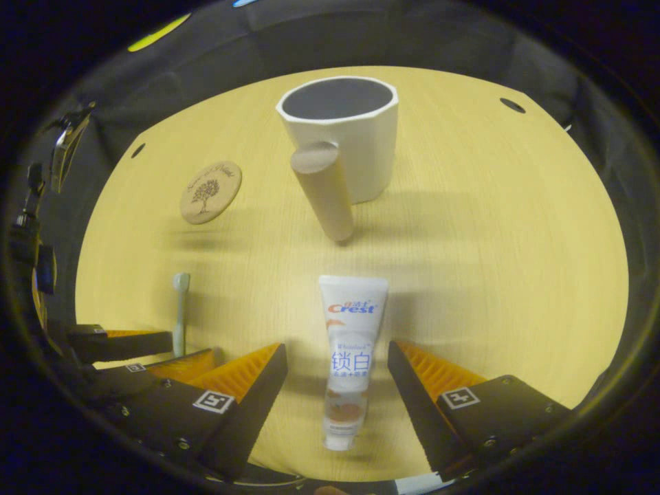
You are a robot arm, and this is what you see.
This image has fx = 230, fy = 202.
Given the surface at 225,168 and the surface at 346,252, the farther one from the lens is the surface at 225,168.
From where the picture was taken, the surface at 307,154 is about 85mm away.
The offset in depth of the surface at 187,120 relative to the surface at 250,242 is 146mm.
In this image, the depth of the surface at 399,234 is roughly 171mm.
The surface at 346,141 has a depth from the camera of 109mm.
